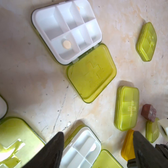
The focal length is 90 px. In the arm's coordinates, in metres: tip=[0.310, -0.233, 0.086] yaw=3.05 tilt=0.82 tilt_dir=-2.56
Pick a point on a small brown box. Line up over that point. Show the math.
Small brown box: pixel (149, 111)
Where the gripper would land: (68, 116)
Gap right in the image ~ 0.244 m
Gap up in the image ~ -0.032 m (measured in the arm's xy plane; from this camera angle, the point appears above the landing spot)
Image right, in the arm's axes = (cos(yaw), sin(yaw)) = (cos(3.05), sin(3.05)) = (-0.996, 0.091)
Image up, in the arm's axes = (-sin(yaw), cos(yaw)) = (-0.091, -0.996)
Move = gap right * image right + gap up * image up = 0.244 * (-0.996, 0.091) + (-0.032) * (-0.091, -0.996) = (-0.240, 0.054) m
Goal = tip + move = (0.310, -0.233) + (-0.240, 0.054) = (0.070, -0.179) m
Length of the move = sqrt((-0.240)**2 + 0.054**2) = 0.246 m
Lined up before the move (within 0.02 m)? 0.246 >= 0.02, so no
